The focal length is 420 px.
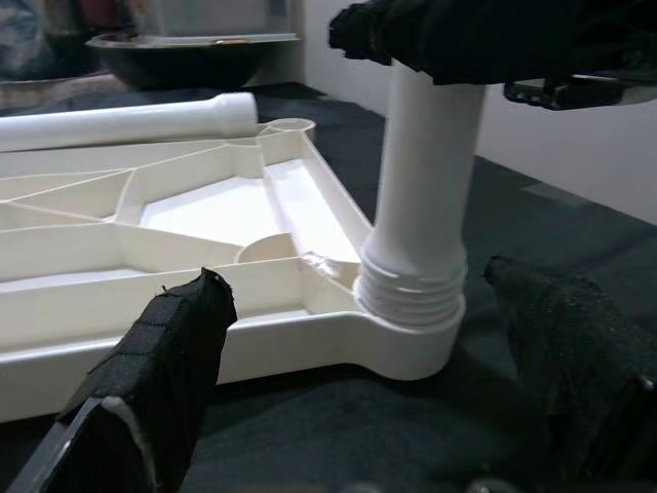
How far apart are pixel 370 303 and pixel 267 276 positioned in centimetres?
6.5

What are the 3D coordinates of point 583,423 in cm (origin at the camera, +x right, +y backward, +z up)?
(4.1, -6.9, -2.9)

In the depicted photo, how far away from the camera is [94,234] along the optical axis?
26.9 cm

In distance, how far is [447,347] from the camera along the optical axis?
7.62 inches

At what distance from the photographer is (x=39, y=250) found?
0.265 metres

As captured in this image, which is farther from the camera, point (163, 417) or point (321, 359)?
point (321, 359)

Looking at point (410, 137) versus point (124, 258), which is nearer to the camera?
point (410, 137)

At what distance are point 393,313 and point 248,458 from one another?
84 millimetres

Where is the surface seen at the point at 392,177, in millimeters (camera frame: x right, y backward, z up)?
(24, -173, 29)

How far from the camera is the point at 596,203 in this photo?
407mm

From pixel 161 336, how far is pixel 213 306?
2.1cm

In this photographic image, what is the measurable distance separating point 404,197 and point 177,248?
0.155m

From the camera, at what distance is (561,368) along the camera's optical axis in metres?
0.074

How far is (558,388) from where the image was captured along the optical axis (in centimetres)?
7.5

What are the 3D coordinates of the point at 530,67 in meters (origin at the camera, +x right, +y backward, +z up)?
(0.052, -0.110, 0.048)

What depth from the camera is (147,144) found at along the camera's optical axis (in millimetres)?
420

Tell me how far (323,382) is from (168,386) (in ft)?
0.462

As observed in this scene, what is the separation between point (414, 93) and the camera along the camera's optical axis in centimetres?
15.2

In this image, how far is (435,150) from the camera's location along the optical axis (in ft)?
0.520

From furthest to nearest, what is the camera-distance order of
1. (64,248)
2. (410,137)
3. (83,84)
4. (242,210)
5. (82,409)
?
(83,84), (242,210), (64,248), (410,137), (82,409)

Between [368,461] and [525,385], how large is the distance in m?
0.101

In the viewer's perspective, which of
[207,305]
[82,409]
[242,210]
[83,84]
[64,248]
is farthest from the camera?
[83,84]
